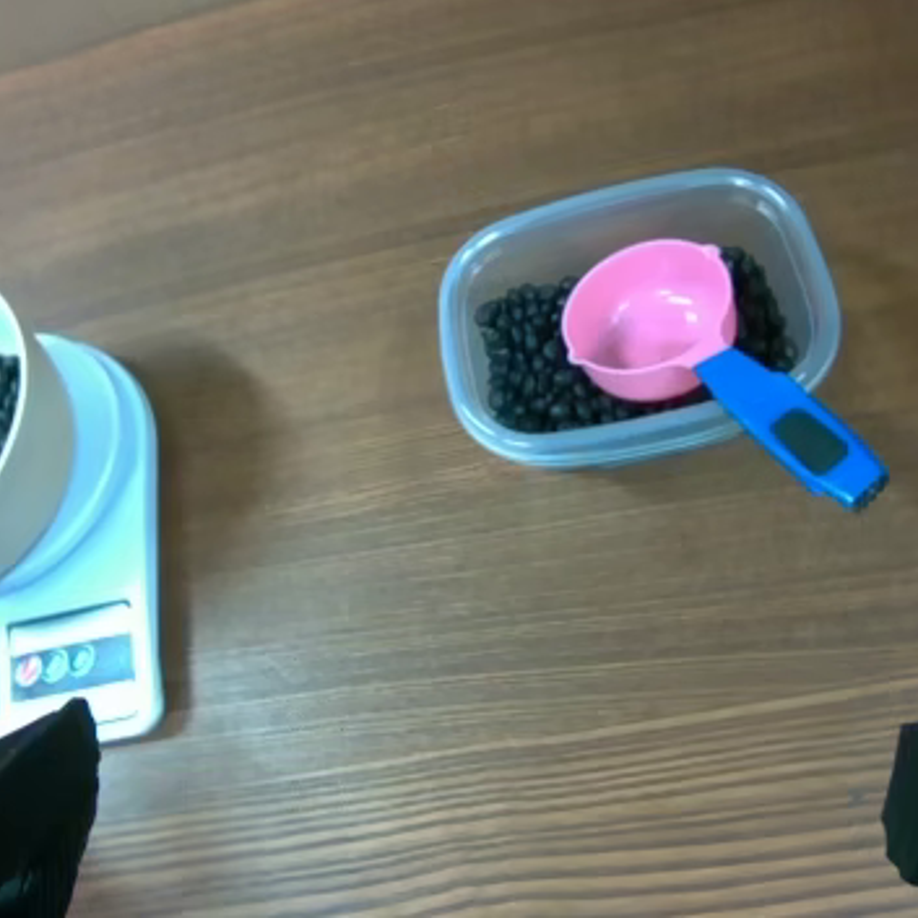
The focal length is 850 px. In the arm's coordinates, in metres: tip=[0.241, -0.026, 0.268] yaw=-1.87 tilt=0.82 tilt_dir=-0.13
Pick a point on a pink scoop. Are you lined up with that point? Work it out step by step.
Pink scoop: at (651, 305)
Where the gripper would land if it went straight down: (622, 775)
Gap right in the image ~ 0.022 m
Gap up in the image ~ 0.203 m
Image right, in the arm's axes = (cos(yaw), sin(yaw)) = (cos(-1.87), sin(-1.87)) = (-0.295, -0.956)
Image up, in the arm's axes = (-sin(yaw), cos(yaw)) = (0.956, -0.295)
Move = gap right * image right + gap up * image up = 0.022 * (-0.295, -0.956) + 0.203 * (0.956, -0.295) = (0.188, -0.081) m
New position = tip + move = (0.241, -0.026) + (0.188, -0.081) = (0.429, -0.107) m
Length of the move = sqrt(0.188**2 + (-0.081)**2) = 0.205 m
Lined up (within 0.02 m)? 0.205 >= 0.02, so no
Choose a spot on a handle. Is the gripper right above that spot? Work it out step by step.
Handle: at (807, 438)
Where the gripper would land if it went straight down: (622, 775)
Gap right in the image ~ 0.073 m
Gap up in the image ~ 0.110 m
Image right, in the arm's axes = (cos(yaw), sin(yaw)) = (cos(-1.87), sin(-1.87)) = (-0.295, -0.956)
Image up, in the arm's axes = (-sin(yaw), cos(yaw)) = (0.956, -0.295)
Move = gap right * image right + gap up * image up = 0.073 * (-0.295, -0.956) + 0.110 * (0.956, -0.295) = (0.084, -0.102) m
New position = tip + move = (0.241, -0.026) + (0.084, -0.102) = (0.325, -0.128) m
Length of the move = sqrt(0.084**2 + (-0.102)**2) = 0.132 m
Lined up (within 0.02 m)? 0.132 >= 0.02, so no
